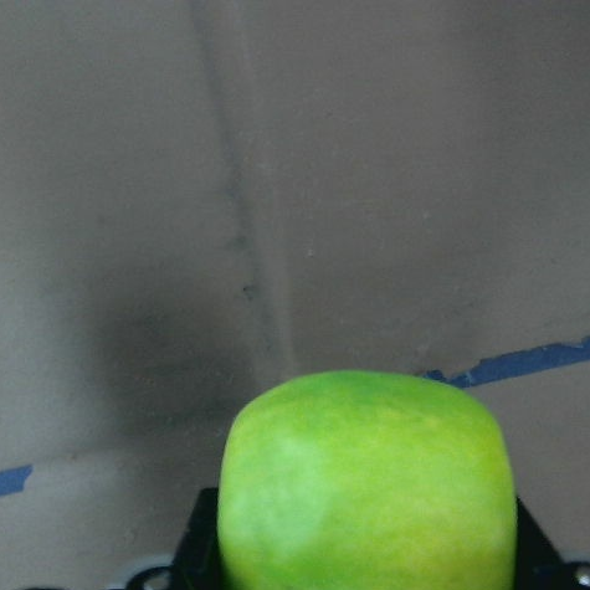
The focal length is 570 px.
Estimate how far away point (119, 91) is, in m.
0.205
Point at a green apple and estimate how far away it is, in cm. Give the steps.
Pixel: (367, 485)
Endpoints: (220, 483), (512, 483)
Size in pixels = 512 − 220 = 292 px
True size ≈ 6.9 cm
Depth = focal length × true size / size in pixels = 570 × 6.9 / 292 = 13.5 cm
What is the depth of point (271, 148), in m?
0.211
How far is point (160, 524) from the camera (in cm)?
23.4
